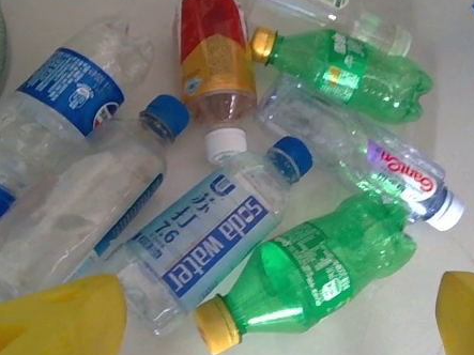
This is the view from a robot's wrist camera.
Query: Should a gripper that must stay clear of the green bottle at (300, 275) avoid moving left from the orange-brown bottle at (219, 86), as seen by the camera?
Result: no
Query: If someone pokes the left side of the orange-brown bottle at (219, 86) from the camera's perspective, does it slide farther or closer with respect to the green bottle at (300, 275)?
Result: closer
